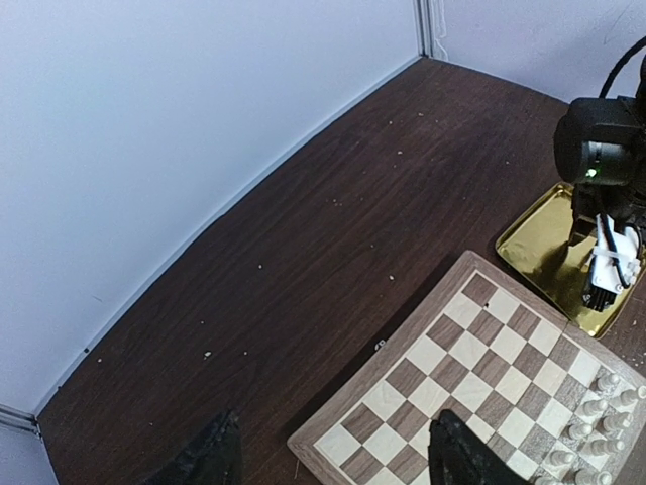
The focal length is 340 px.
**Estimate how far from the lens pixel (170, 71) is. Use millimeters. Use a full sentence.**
From where the picture was taken, pixel (170, 71) is about 382 millimeters away.

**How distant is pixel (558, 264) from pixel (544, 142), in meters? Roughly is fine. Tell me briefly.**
The 3D distance between pixel (544, 142) and pixel (558, 264) comes to 0.24 meters.

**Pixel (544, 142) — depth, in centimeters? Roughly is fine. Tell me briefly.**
Pixel (544, 142) sits 47 centimeters from the camera.

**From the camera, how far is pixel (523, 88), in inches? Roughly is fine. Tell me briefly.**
The camera sees pixel (523, 88) at a depth of 22 inches.

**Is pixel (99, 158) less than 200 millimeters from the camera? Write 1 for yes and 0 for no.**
0

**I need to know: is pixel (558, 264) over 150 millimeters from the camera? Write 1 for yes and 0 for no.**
1

